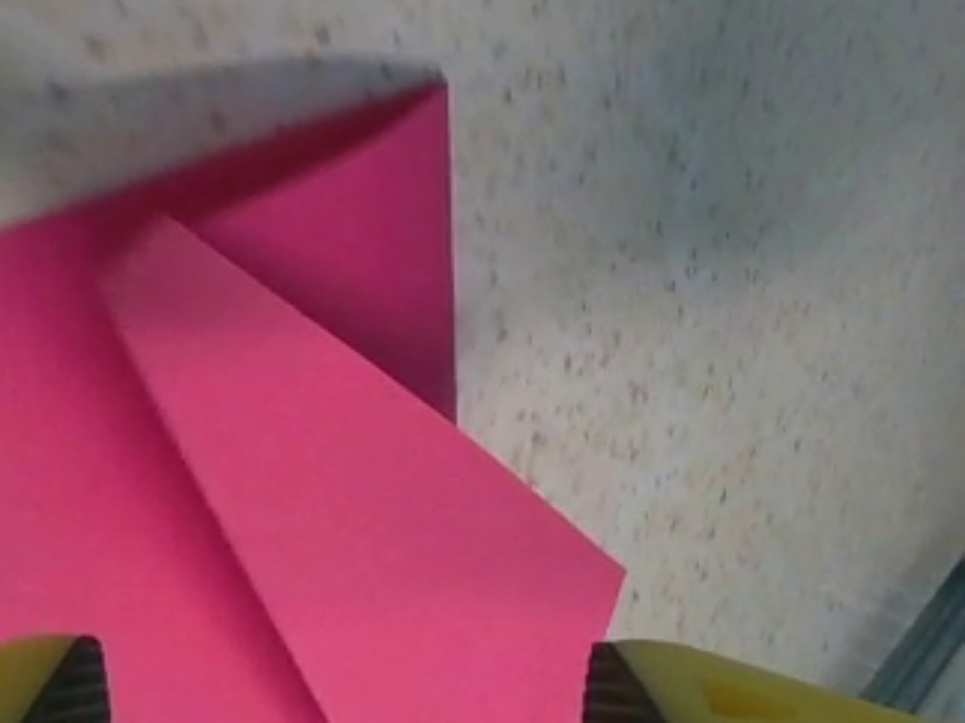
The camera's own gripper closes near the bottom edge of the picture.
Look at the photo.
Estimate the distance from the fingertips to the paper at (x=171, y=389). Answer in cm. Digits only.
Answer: 5.7
